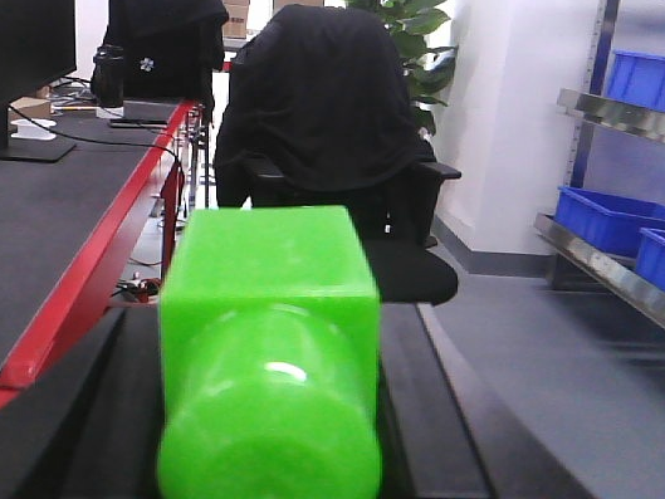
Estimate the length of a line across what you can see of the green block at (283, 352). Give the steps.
Actual size ≈ 3.0 cm
Edge pixels: (161, 352), (380, 352)
Size in the image = 380 − 161 = 219 px
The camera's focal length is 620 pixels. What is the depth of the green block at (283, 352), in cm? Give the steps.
Depth = focal length × actual size ÷ size in the image = 620 × 3.0 ÷ 219 = 8.5 cm
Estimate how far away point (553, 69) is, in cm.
280.3
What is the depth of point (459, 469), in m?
0.072
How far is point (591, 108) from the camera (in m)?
2.607
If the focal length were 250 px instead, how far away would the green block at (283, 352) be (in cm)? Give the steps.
Depth = focal length × actual size ÷ size in the image = 250 × 3.0 ÷ 219 = 3.4 cm
